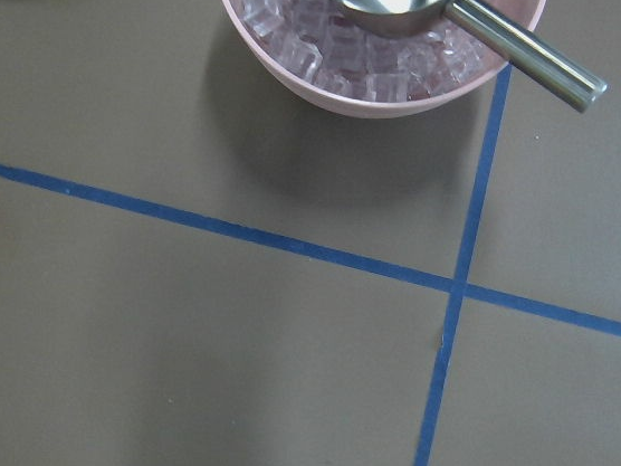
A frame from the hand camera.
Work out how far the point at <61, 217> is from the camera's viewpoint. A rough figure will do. 37 centimetres
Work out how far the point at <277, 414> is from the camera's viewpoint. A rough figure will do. 36 centimetres
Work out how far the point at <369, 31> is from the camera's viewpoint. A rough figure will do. 31 centimetres
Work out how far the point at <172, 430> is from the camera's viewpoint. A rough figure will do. 36 centimetres
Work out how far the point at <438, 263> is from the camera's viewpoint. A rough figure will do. 38 centimetres
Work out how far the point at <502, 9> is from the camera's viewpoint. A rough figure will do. 33 centimetres
